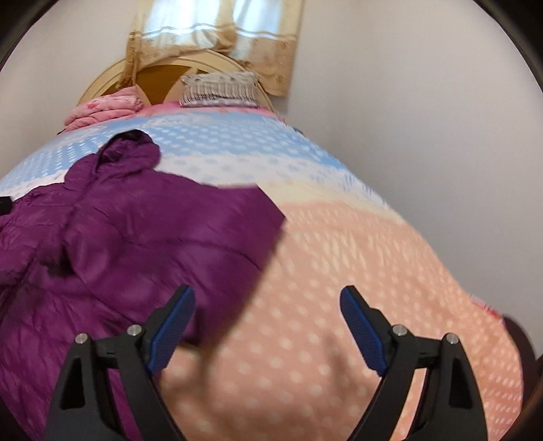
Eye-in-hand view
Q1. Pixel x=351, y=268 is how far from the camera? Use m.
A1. 0.226 metres

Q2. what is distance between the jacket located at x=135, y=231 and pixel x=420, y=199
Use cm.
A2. 130.0 centimetres

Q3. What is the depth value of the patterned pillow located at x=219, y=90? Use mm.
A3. 1190 millimetres

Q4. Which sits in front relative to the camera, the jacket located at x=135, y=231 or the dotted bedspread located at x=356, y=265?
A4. The jacket

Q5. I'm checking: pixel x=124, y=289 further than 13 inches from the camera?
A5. No

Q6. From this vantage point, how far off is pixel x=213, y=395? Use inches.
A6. 4.3 inches

